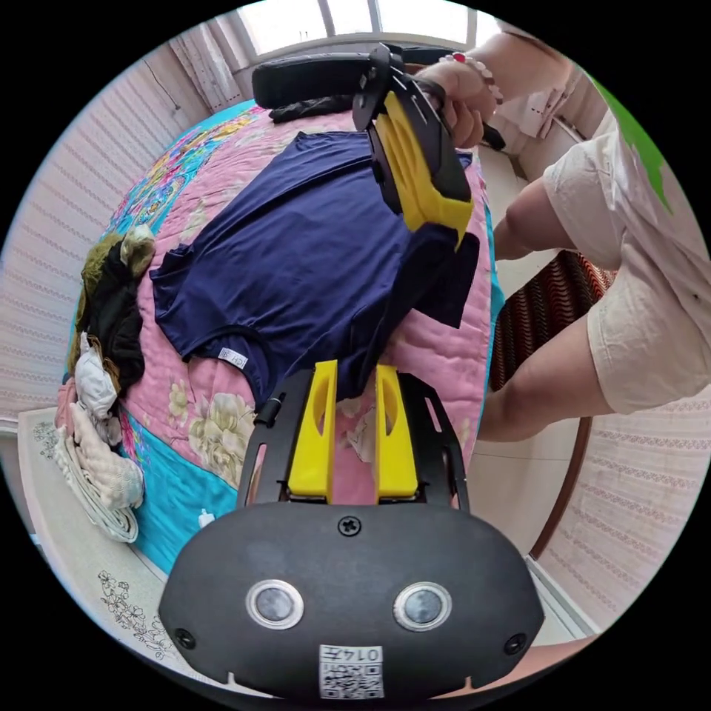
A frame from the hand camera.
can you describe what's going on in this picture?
someone in light shorts is standing by a bed in a bright room, holding a black and yellow gripper over a navy shirt spread out on a pink floral cover. another gripper with yellow fingers reaches in from the bottom, and a pile of other clothes or cloths sits on the left side of the bed.
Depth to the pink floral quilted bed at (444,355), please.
approximately 28.0 centimetres
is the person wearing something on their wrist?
yes, there's a beaded bracelet on their wrist.
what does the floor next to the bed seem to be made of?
it looks like smooth, pale tiles.
